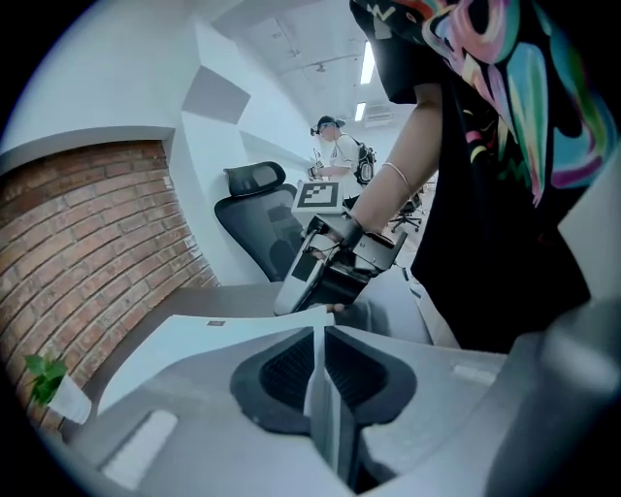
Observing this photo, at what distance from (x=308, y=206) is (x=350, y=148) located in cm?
123.6

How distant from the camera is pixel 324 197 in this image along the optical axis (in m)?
0.179

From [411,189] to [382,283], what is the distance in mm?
166

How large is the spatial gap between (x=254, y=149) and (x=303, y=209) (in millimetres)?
1335

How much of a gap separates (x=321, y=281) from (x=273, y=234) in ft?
1.887

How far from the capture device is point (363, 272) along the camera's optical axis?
181 mm

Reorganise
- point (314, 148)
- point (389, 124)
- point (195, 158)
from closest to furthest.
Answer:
point (195, 158) < point (314, 148) < point (389, 124)

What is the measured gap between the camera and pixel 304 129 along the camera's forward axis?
7.539 ft

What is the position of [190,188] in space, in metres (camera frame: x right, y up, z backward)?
(-0.535, 0.272, -0.488)

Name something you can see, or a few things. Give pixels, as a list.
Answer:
- cover [195, 335]

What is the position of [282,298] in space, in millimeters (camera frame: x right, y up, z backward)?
(-37, -53, -160)

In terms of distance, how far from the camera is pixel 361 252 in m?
0.166

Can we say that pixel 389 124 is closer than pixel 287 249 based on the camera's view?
No

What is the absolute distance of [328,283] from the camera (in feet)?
0.626

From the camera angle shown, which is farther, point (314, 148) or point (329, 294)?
point (314, 148)

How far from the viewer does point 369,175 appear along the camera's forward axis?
1168 mm

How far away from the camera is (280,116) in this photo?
1.405 metres

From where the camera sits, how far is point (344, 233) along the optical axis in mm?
159
